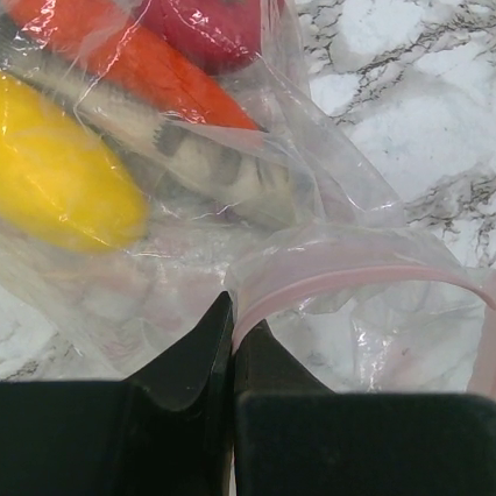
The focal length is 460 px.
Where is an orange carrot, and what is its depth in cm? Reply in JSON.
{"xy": [62, 11], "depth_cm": 23.2}
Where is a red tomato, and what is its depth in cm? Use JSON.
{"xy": [204, 8], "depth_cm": 25.1}
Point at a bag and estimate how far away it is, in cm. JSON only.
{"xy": [114, 124], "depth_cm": 24.7}
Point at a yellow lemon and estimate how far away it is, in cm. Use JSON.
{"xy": [55, 182], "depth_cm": 23.0}
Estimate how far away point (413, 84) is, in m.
0.32
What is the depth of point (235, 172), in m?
0.28
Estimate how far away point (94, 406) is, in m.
0.03
